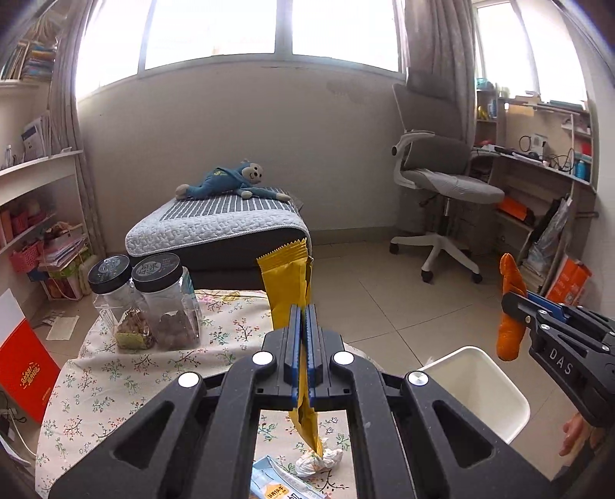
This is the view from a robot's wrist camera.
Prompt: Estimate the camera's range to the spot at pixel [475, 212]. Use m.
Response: 1.180 m

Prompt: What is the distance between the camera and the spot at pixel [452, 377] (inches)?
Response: 14.5 in

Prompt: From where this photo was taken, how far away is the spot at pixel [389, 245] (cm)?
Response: 139.0 cm

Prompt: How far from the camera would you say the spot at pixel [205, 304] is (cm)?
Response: 47.2 cm

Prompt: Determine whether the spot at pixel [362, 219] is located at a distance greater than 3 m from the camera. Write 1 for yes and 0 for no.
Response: 0

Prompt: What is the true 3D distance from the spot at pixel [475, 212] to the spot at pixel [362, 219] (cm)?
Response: 75.2 cm

